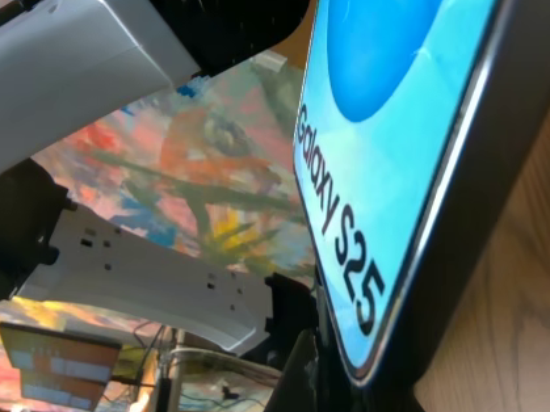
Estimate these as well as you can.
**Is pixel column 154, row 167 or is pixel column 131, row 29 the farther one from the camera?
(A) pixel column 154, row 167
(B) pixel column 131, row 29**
A

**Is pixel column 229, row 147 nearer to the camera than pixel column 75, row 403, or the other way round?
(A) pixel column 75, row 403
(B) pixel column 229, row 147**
B

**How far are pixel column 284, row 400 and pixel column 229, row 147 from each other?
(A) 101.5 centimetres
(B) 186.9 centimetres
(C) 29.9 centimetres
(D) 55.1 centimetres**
A

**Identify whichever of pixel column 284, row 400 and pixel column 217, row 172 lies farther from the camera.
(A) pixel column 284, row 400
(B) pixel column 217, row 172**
B

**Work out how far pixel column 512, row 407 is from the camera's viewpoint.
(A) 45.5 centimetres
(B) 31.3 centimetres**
B

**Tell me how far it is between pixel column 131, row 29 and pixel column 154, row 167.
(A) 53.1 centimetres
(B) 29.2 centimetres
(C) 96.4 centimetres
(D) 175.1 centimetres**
C

